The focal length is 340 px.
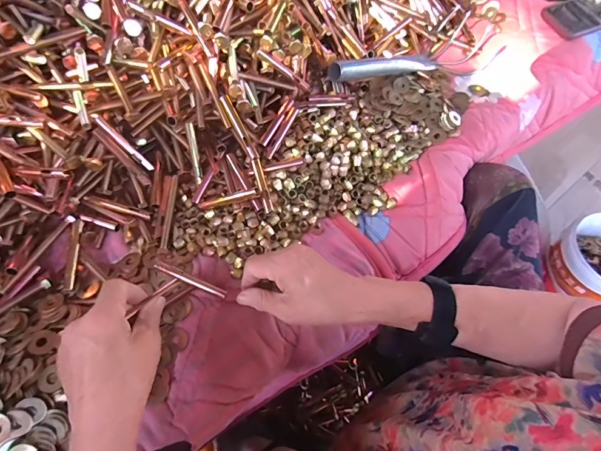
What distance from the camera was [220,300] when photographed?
0.395 m

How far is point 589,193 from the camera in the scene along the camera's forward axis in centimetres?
111.4

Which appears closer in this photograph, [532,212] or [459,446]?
[459,446]

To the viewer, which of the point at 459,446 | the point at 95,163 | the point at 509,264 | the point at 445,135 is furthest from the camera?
the point at 445,135

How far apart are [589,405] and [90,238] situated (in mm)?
502

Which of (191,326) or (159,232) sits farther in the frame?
(159,232)

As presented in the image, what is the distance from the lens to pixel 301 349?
391 mm

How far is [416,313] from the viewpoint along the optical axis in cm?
30.7

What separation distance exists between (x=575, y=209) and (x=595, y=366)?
111.2 centimetres

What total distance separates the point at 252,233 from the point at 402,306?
0.200 meters

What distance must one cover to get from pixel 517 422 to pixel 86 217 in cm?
48.1

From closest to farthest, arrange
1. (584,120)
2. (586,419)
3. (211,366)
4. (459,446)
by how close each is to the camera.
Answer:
1. (586,419)
2. (459,446)
3. (211,366)
4. (584,120)

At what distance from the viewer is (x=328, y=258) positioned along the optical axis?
1.372ft

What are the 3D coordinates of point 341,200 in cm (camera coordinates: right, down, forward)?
(5.6, -3.4, 46.3)

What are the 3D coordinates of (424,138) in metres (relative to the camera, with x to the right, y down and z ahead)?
(0.183, -0.129, 0.504)

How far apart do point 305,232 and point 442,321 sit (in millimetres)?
189

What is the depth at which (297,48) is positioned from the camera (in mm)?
463

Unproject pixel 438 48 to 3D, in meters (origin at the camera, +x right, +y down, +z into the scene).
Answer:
(0.241, -0.310, 0.596)

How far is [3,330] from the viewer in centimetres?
34.8

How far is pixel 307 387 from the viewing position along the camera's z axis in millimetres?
716

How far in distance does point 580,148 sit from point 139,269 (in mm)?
1399

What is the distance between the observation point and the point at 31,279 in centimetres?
38.3

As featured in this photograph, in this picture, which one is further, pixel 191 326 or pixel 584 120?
pixel 584 120
